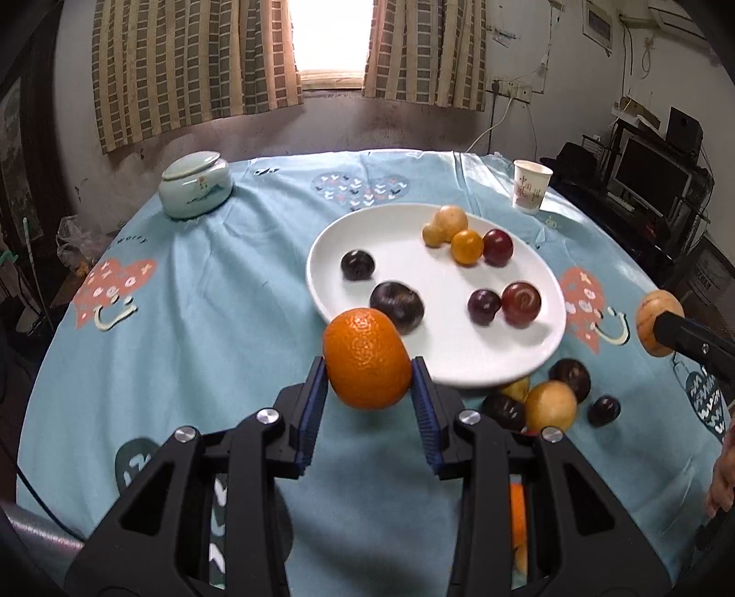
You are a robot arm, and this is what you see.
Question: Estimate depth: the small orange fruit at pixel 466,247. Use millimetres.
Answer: 288 mm or so.

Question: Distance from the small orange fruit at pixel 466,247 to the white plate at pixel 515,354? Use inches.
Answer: Roughly 5.0 in in a straight line.

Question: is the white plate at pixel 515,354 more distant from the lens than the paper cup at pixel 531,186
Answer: No.

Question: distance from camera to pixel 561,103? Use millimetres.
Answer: 889 mm or so.

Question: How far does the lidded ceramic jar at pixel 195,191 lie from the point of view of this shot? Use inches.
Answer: 14.2 in or so.

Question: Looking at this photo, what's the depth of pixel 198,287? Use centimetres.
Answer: Approximately 26.9 cm.

